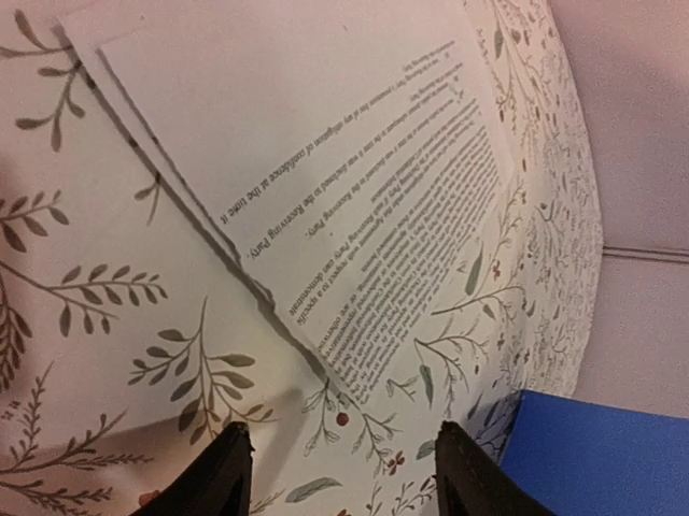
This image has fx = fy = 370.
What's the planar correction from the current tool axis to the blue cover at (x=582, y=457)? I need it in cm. Right 19 centimeters, then down 15 centimeters
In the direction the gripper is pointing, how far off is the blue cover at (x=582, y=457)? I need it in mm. 68 millimeters
